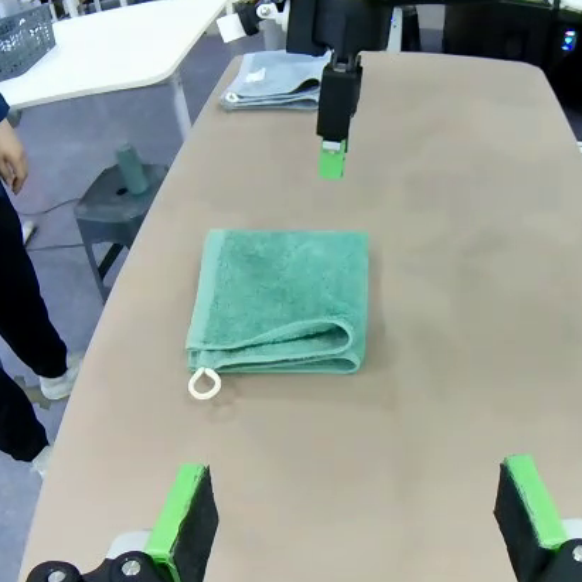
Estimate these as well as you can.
Quick check: how far is the stool seen at (109, 215) from the green towel seen at (282, 298)?
1.041 metres
Looking at the picture, what's the actual width of the green towel seen at (282, 298)?
0.176 metres
Give me the depth of the green towel seen at (282, 298).
0.530 metres
